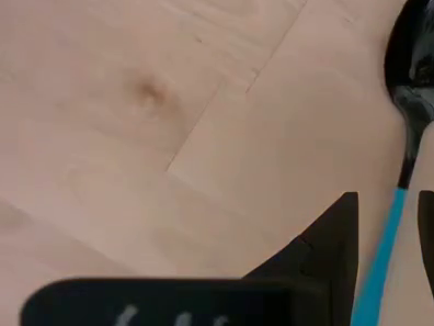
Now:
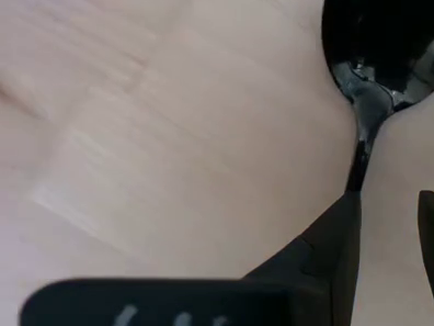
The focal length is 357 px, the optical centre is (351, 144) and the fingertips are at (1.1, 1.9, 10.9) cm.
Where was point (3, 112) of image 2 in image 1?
[157, 108]
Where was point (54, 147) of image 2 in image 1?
[189, 133]
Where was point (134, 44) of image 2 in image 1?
[252, 59]
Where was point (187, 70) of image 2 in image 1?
[288, 79]
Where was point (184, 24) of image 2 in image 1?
[288, 44]
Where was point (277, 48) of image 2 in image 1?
[354, 65]
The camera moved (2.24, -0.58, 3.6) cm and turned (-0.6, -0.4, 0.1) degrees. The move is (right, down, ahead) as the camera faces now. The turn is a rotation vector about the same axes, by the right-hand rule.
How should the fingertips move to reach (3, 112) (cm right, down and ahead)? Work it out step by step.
In image 1: (157, 108)
Lens distortion: small
With the camera's turn undone = (157, 108) rotated by (0.6, 0.4, -0.1) degrees = (160, 105)
Parallax in x = 160 - 3 = 157 px
Pixels from centre = 160 - 351 = -191 px
Depth = (focal length * move right - pixels from centre * move ahead) / parallax = (357 * 2.24 - (-191) * 3.6) / 157 = (799.68 - (-687.6)) / 157 = 1487.28 / 157 = 9.5 cm
Right of the camera ≈ -9.4 cm
Down from the camera ≈ -0.8 cm
Offset = (right, down, depth) - fingertips = (-9.4, -0.8, 9.5) - (1.1, 1.9, 10.9) = (-10.5, -2.7, -1.4) cm
If I closed now, would that point be between the fingertips? no
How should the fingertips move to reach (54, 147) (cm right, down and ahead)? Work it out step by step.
In image 1: (189, 133)
Lens distortion: small
With the camera's turn undone = (189, 133) rotated by (0.6, 0.4, -0.1) degrees = (192, 130)
Parallax in x = 192 - 54 = 138 px
Pixels from centre = 192 - 351 = -159 px
Depth = (focal length * move right - pixels from centre * move ahead) / parallax = (357 * 2.24 - (-159) * 3.6) / 138 = (799.68 - (-572.4)) / 138 = 1372.08 / 138 = 9.9 cm
Right of the camera = (x - centre x) * depth / focal length = (54 - 351) * 9.9 / 357 = -8.2 cm
Down from the camera = (y - centre y) * depth / focal length = (147 - 144) * 9.9 / 357 = 0.1 cm
Offset = (right, down, depth) - fingertips = (-8.2, 0.1, 9.9) - (1.1, 1.9, 10.9) = (-9.3, -1.8, -1.0) cm
If I closed now, would that point be between the fingertips? no
